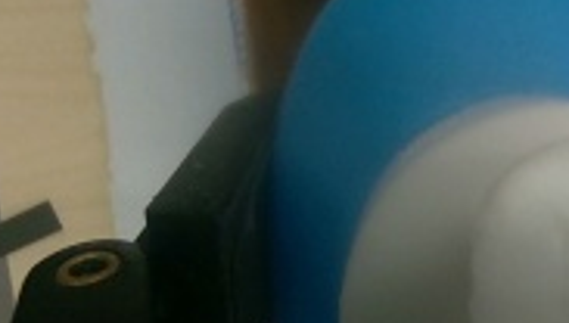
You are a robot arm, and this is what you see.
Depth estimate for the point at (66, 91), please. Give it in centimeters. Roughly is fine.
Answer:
Approx. 45 cm
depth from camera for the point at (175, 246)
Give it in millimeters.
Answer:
Approx. 77 mm
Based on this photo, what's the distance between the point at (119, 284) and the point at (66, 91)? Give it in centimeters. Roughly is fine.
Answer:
Approx. 39 cm
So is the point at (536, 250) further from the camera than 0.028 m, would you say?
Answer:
Yes
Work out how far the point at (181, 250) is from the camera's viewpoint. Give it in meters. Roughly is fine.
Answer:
Approx. 0.08 m
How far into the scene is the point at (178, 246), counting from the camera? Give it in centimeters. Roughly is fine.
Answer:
Approx. 8 cm
